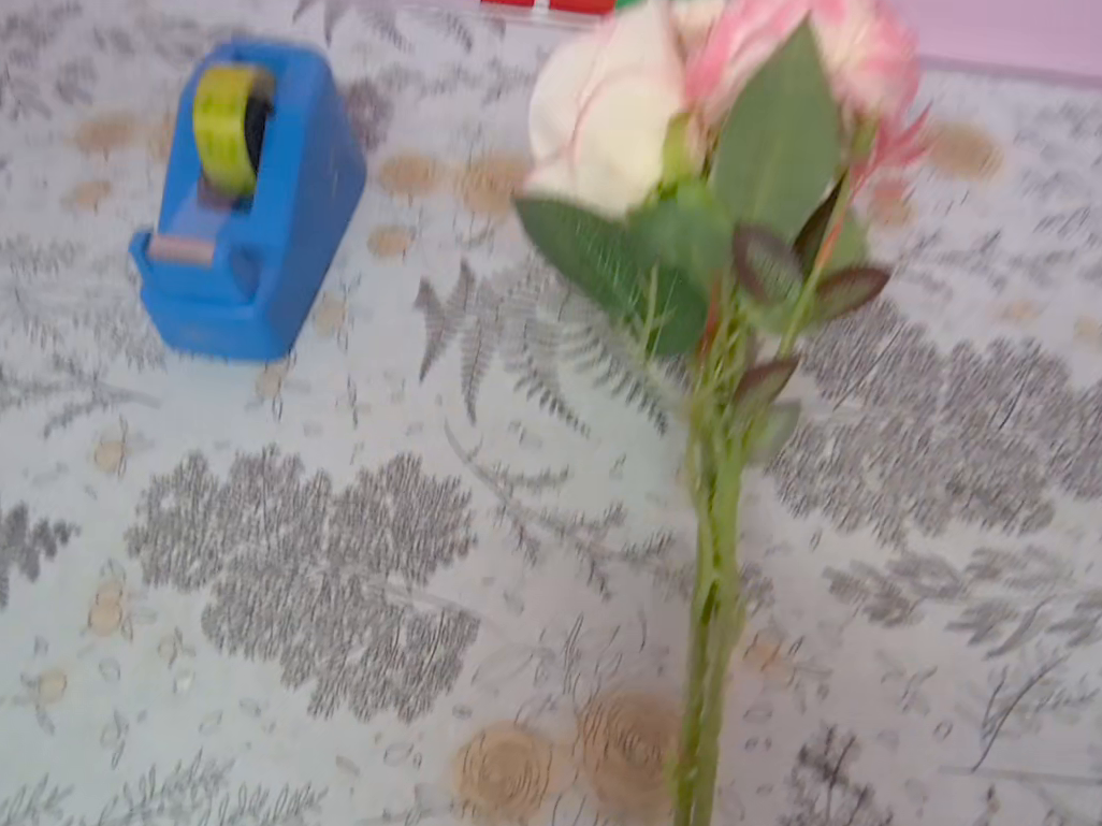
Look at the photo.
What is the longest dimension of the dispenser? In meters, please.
Roughly 0.123 metres.
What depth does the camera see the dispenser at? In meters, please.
Roughly 0.277 metres.
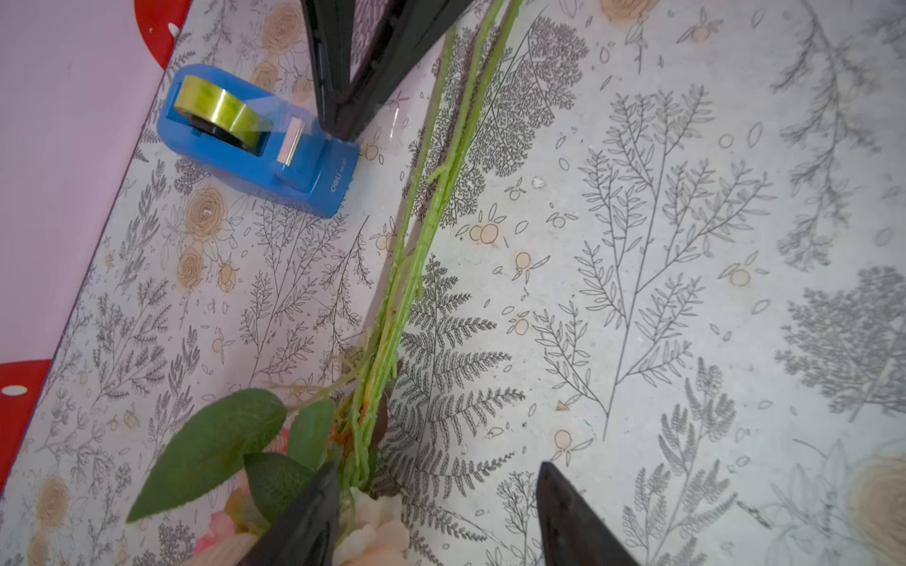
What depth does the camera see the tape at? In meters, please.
Roughly 0.175 metres.
